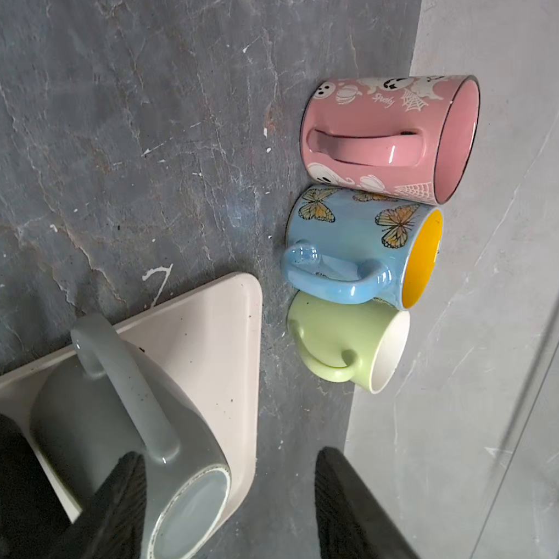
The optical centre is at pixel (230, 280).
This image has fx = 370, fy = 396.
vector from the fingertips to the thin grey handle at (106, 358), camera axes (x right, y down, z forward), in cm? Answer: (-5.9, -1.1, 8.0)
